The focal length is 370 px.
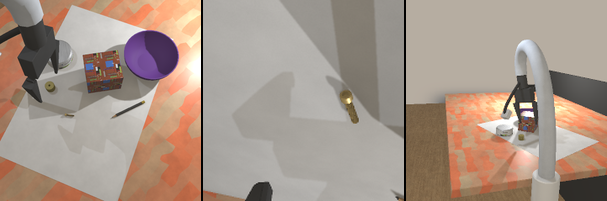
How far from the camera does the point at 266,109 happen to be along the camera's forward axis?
0.897ft

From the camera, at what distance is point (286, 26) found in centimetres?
20.2

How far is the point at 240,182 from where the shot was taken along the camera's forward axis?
0.398m

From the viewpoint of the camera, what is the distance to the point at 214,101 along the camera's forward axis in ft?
0.934

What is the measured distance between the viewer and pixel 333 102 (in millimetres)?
242
